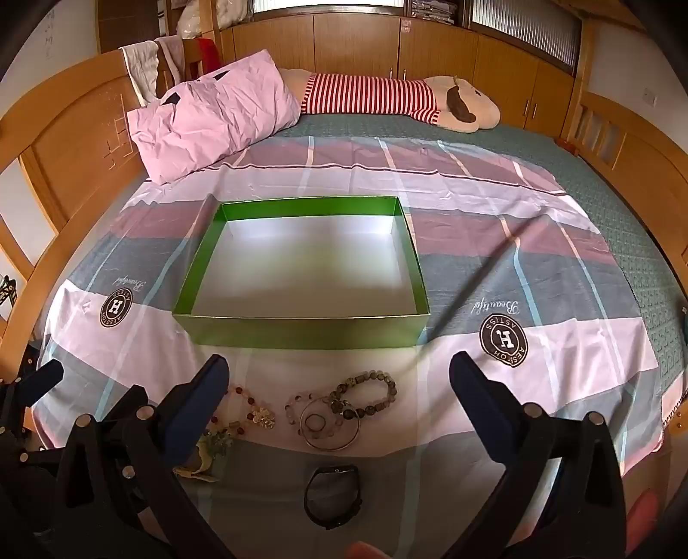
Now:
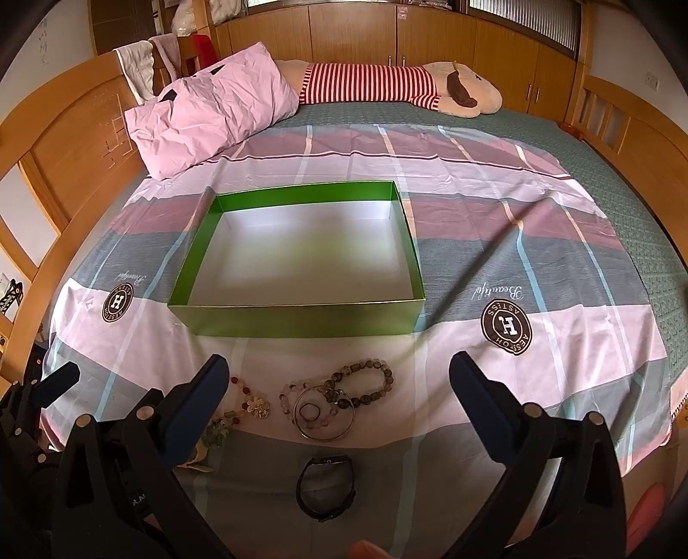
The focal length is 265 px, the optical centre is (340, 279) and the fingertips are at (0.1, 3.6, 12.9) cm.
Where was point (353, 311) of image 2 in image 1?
[357, 325]
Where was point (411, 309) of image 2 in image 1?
[414, 323]
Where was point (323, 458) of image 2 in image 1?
[330, 467]
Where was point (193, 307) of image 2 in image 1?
[198, 317]
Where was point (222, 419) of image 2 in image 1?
[226, 429]
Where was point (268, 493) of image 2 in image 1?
[274, 502]
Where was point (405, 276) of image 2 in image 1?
[408, 291]
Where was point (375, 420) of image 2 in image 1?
[379, 430]
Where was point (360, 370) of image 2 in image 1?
[365, 382]
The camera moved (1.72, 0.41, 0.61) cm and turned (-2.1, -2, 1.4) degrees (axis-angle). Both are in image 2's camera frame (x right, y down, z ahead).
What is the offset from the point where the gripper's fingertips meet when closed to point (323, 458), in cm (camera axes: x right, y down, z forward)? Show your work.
Match in image 1: (330, 467)
Lens distortion: too large to triangulate
Estimated depth ~ 19.5 cm
Right of the camera ~ -1.5 cm
Down from the camera ~ 15.7 cm
Offset = (right, down, depth) - fingertips = (-1.5, 15.7, 19.5) - (0.1, 3.6, 12.9) = (-1.6, 12.1, 6.6) cm
Between the fingers? no
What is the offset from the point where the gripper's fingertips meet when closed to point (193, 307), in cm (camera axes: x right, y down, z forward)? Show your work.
Match in image 1: (198, 317)
Lens distortion: too large to triangulate
Estimated depth ~ 24.5 cm
Right of the camera ~ -15.3 cm
Down from the camera ~ 2.9 cm
Offset = (right, down, depth) - fingertips = (-15.3, 2.9, 24.5) - (0.1, 3.6, 12.9) = (-15.4, -0.7, 11.6) cm
Between the fingers? no
